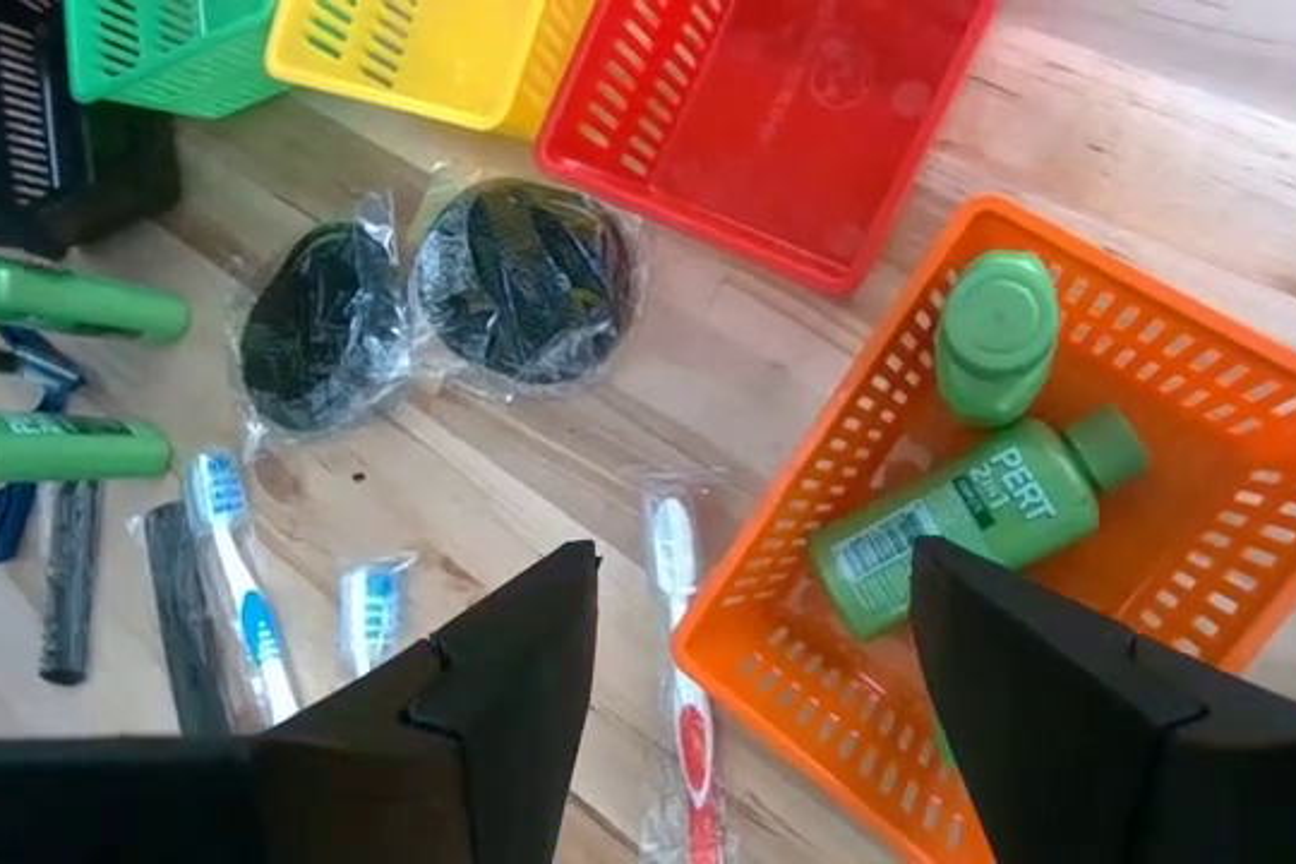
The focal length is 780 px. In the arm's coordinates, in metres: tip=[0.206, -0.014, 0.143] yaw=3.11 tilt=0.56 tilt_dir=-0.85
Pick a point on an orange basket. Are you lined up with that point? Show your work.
Orange basket: pixel (1256, 457)
Going straight down, the gripper lands at: (903, 512)
Gap right in the picture ~ 0.094 m
Gap up in the picture ~ 0.017 m
Picture right, in the arm's axes = (cos(yaw), sin(yaw)) = (cos(3.11), sin(3.11)) = (-1.000, 0.032)
Picture up, in the arm's axes = (-sin(yaw), cos(yaw)) = (-0.032, -1.000)
Move = gap right * picture right + gap up * picture up = 0.094 * (-1.000, 0.032) + 0.017 * (-0.032, -1.000) = (-0.095, -0.014) m
New position = tip + move = (0.206, -0.014) + (-0.095, -0.014) = (0.111, -0.028) m
Length of the move = sqrt((-0.095)**2 + (-0.014)**2) = 0.096 m
Lined up (within 0.02 m)? 0.096 >= 0.02, so no
